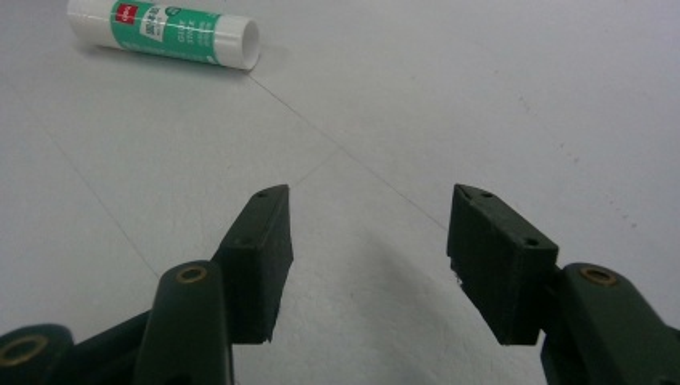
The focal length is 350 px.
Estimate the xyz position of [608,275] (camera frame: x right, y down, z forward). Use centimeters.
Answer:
(5.1, 1.6, 6.5)

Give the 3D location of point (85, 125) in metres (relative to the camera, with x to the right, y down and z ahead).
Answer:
(-0.123, -0.032, 0.168)

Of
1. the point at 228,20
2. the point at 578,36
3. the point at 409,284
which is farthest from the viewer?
the point at 578,36

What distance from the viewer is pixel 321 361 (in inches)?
4.64

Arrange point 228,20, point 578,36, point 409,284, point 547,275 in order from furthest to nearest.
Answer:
point 578,36 > point 228,20 > point 409,284 > point 547,275

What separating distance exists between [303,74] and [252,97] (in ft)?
0.10

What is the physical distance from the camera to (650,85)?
0.18 metres

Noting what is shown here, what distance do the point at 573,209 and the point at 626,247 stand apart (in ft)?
0.08

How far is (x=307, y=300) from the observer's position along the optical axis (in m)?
0.13

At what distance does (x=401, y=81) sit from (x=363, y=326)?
0.410 ft

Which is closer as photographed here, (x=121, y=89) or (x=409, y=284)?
(x=409, y=284)

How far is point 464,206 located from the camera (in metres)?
0.09

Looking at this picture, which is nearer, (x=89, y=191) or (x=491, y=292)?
(x=491, y=292)

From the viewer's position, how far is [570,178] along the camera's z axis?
155mm

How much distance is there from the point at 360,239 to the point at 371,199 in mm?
19

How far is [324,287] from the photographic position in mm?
130

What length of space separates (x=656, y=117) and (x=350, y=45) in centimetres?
16.1

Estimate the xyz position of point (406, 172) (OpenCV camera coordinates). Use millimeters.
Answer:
(30, -9, 156)

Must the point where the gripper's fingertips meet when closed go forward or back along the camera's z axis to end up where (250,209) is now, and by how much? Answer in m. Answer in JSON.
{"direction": "back", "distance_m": 0.026}

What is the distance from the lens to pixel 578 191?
5.97 inches

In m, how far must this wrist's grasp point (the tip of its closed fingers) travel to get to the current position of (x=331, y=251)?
0.03

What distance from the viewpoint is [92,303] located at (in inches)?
5.00

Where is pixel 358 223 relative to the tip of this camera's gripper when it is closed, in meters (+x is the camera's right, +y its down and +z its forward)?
(-0.001, 0.006, 0.031)

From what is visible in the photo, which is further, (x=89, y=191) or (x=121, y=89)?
(x=121, y=89)

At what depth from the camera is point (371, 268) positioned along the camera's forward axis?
5.28 inches

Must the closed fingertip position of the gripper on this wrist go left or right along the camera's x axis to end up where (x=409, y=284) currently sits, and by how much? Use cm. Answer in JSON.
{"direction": "right", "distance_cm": 1.8}

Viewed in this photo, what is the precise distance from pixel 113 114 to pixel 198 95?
0.137 ft
